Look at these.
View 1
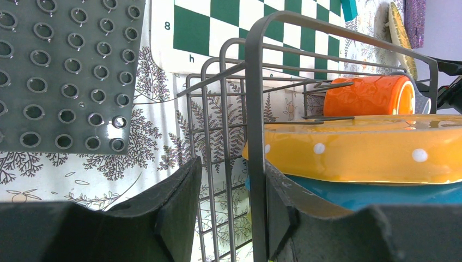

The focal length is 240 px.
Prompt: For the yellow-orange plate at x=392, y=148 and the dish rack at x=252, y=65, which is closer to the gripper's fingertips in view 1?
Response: dish rack

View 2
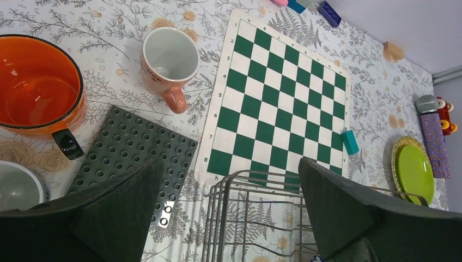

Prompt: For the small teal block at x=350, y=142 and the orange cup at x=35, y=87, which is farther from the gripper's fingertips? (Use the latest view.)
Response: small teal block

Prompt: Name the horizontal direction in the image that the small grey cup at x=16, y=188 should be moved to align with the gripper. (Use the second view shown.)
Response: right

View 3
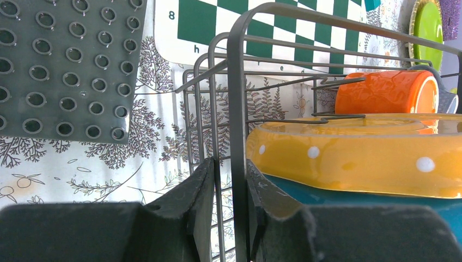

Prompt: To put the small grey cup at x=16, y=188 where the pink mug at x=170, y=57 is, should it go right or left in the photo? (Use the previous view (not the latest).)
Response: right

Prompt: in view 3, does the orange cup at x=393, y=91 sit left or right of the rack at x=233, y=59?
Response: right

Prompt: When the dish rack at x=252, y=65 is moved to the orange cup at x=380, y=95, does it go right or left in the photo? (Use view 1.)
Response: right

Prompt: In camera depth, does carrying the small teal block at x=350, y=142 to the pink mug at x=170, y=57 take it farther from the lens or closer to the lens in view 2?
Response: closer

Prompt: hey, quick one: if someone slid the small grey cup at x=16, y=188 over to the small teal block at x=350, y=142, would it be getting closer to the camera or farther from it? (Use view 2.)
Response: farther

